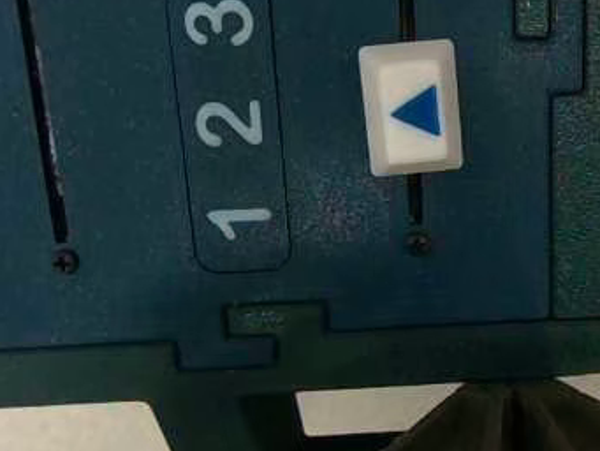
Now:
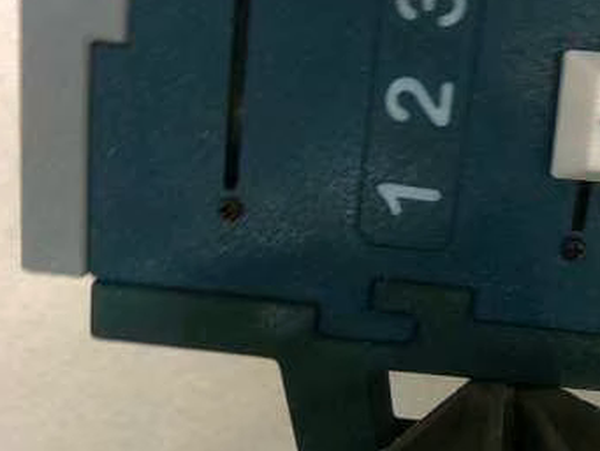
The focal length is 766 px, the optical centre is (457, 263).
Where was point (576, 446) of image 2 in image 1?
on the gripper
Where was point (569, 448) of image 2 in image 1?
on the gripper
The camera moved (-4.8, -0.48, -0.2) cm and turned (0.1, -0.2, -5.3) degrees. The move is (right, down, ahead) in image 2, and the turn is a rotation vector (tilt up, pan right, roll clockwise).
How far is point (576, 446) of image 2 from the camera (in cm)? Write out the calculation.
Same point in image 1: it moves with the camera, so can't triangulate
Depth by eye ~ 9.9 cm
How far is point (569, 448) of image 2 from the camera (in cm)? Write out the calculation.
Same point in image 1: it moves with the camera, so can't triangulate
Depth by eye ~ 9.9 cm
